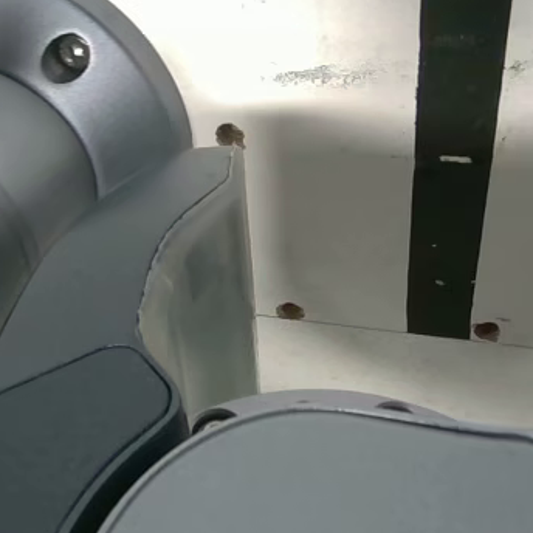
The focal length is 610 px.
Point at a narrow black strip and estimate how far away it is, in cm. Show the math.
Location: (464, 84)
Opposite edges: (417, 84), (500, 87)
Apparent span = sqrt((500 - 417)^2 + (87 - 84)^2) = 83 px
True span: about 2.0 cm
Depth = focal length * true span / apparent span = 610 * 2.0 / 83 = 14.7 cm
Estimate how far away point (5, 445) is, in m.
0.065
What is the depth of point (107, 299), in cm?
8.1
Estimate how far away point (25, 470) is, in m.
0.062
